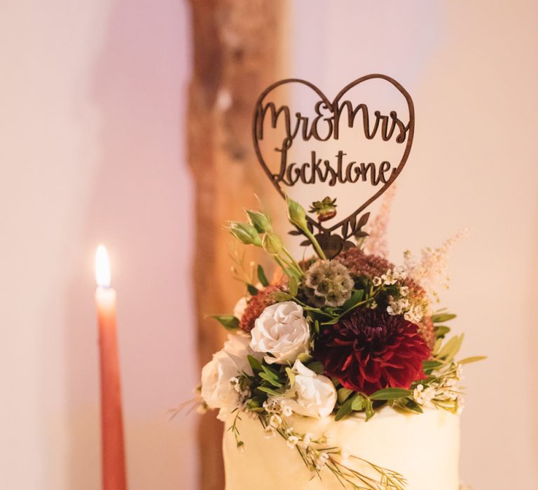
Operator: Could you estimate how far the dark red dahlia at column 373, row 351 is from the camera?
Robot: approximately 54.5 cm
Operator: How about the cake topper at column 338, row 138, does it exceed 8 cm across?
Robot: yes
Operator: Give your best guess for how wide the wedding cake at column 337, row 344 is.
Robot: approximately 16.3 cm
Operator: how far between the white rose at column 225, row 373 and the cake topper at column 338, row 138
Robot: approximately 20.9 cm
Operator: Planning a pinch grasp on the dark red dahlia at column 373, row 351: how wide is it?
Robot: approximately 7.2 cm
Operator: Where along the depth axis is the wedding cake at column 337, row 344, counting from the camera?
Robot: approximately 55.4 cm
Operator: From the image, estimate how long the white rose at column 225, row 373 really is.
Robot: approximately 5.8 cm
